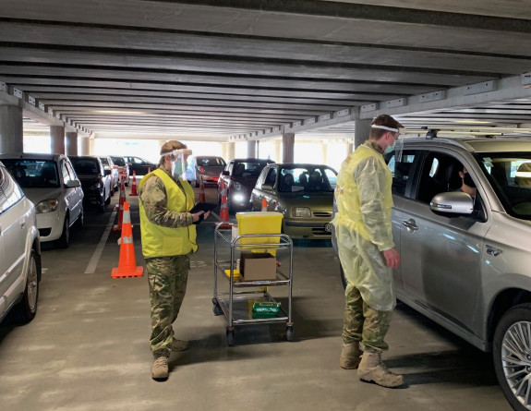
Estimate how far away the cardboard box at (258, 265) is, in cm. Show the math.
Edges: (239, 266), (277, 266)
Real span ≈ 37.3 cm
Apparent span = 277 - 239 = 38 px
Focal length ≈ 500 px
Depth = focal length × real span / apparent span = 500 × 37.3 / 38 = 490.8 cm
